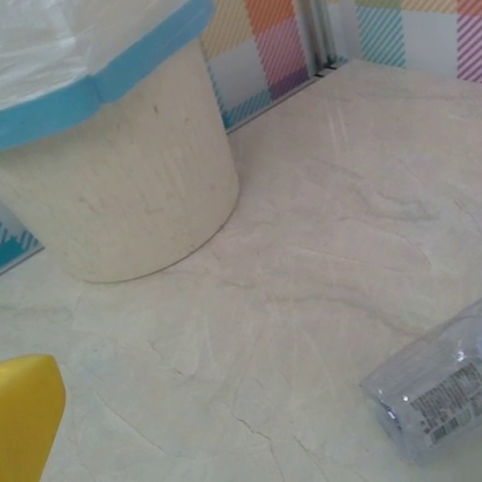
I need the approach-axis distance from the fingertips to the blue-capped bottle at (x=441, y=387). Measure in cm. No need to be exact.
11 centimetres
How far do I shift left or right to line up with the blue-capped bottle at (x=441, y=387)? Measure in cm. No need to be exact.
8 centimetres right
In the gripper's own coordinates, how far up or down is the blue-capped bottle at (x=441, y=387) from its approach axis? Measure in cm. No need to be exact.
12 centimetres down
